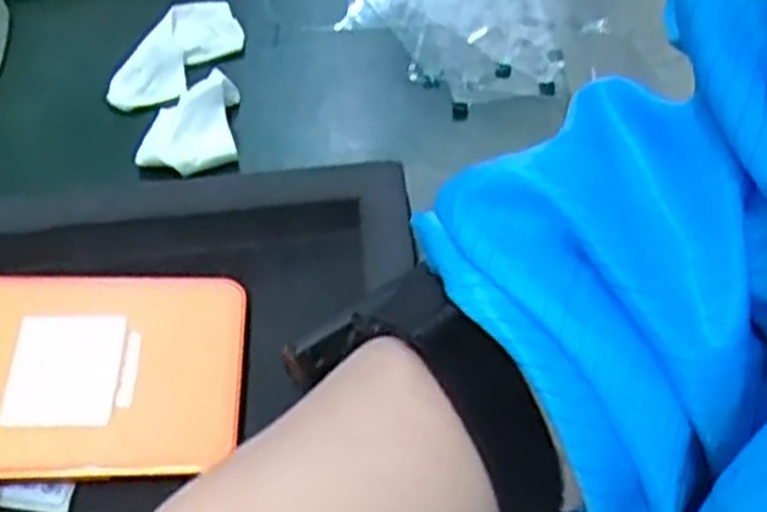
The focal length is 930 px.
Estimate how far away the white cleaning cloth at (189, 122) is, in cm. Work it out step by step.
Edge pixels: (213, 68), (213, 169)
Physical size ≈ 4.5 cm
Size in pixels = 169 - 68 = 101 px
Depth = focal length × physical size / size in pixels = 930 × 4.5 / 101 = 41.4 cm
